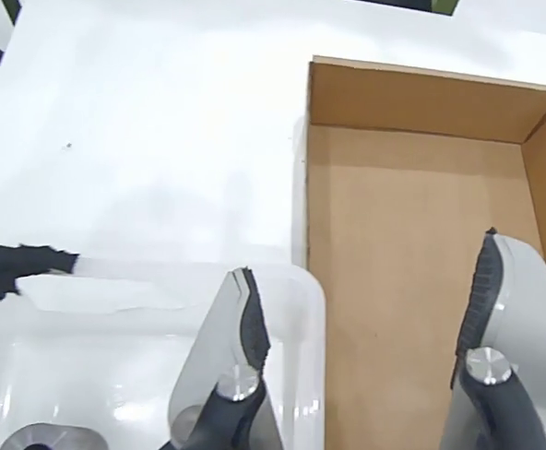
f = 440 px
How far does the spot at pixel (19,104) lie from the point of view of this shot?
[a] 16 inches [b] 11 inches
-> [a]
farther from camera: the spot at pixel (195,91) or the spot at pixel (496,14)?
[a] the spot at pixel (195,91) [b] the spot at pixel (496,14)
-> [b]
Which is the far one, the spot at pixel (408,277) or the spot at pixel (388,57)?
[a] the spot at pixel (388,57) [b] the spot at pixel (408,277)
-> [a]
Could you estimate how far the spot at pixel (136,336) is from the camera?
[a] 9 inches [b] 18 inches [c] 6 inches [d] 12 inches
-> [d]
Can you tell if the spot at pixel (447,52) is more than 8.3 inches away from the camera?
[a] Yes [b] No
-> [a]
